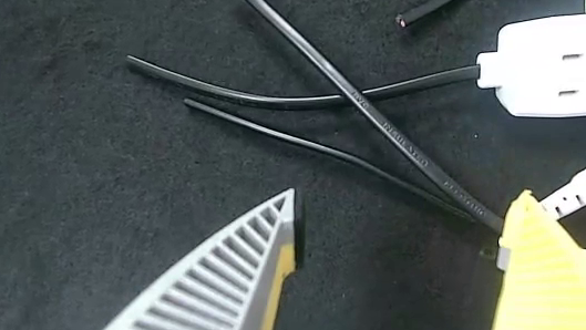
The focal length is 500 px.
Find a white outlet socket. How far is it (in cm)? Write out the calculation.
Position in the image: (582, 65)
Edge pixels: (574, 15), (581, 115)
Size in pixels = √((581 - 574)² + (115 - 15)²) = 100 px
Actual size ≈ 3.2 cm
Depth = focal length · actual size / size in pixels = 500 · 3.2 / 100 = 16.0 cm
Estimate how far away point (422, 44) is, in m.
0.185
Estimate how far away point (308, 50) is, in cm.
17.9
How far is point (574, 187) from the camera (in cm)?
15.9
